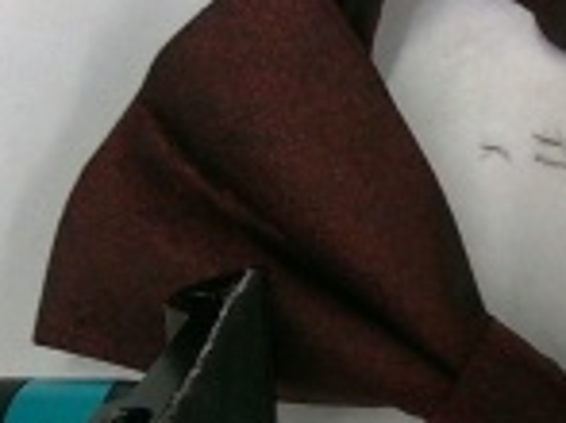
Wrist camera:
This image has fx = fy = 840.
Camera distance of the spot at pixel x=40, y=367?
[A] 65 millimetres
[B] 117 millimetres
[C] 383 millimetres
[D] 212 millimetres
B
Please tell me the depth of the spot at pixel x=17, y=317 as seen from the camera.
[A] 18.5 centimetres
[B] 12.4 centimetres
B
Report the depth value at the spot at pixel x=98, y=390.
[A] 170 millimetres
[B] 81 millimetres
B
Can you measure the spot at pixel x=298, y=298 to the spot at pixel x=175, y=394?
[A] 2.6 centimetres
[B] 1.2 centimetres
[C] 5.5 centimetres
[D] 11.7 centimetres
A
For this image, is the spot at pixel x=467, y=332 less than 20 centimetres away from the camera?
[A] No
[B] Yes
B
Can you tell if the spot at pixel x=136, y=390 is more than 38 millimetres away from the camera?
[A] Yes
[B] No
A
